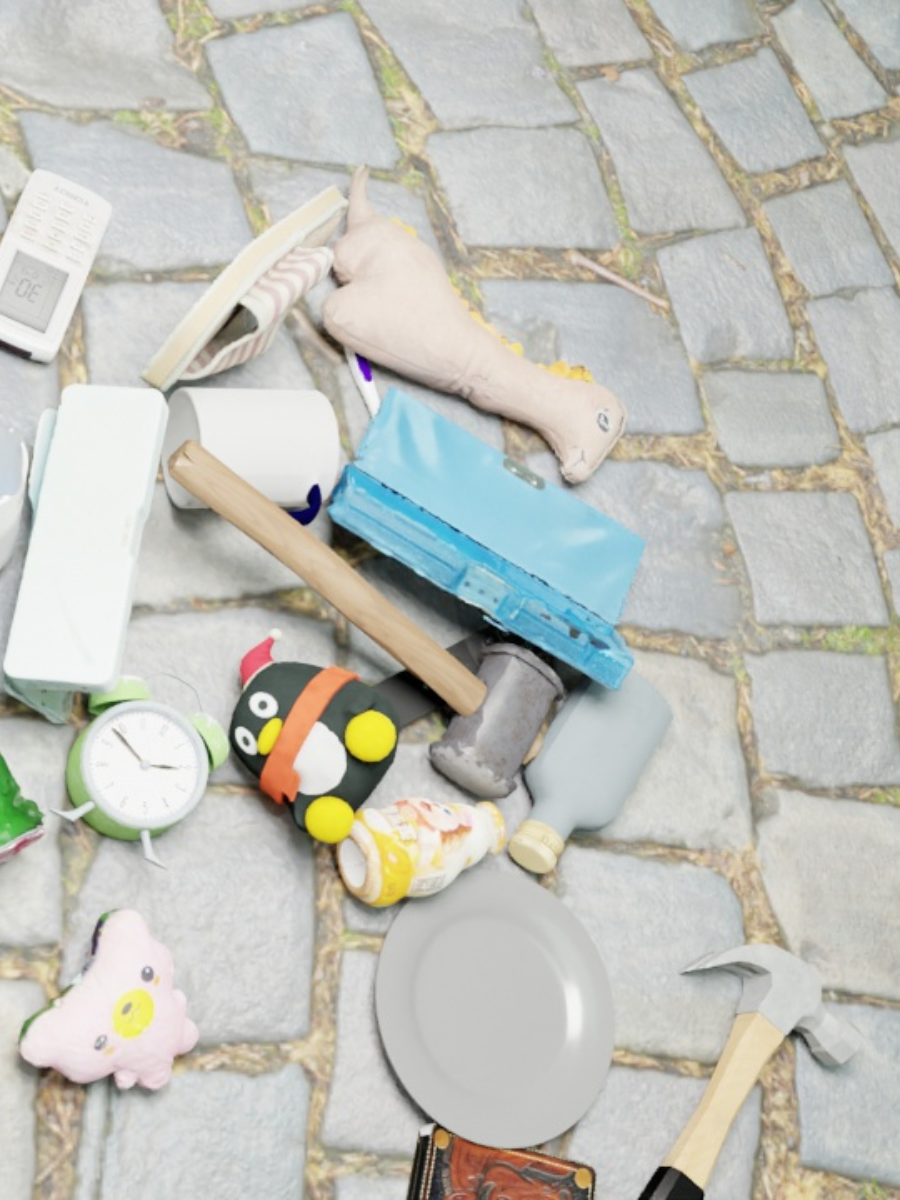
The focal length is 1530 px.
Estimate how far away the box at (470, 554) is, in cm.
107.4
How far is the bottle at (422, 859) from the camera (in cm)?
99.0
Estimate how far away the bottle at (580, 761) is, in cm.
107.0
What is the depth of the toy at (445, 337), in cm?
115.1
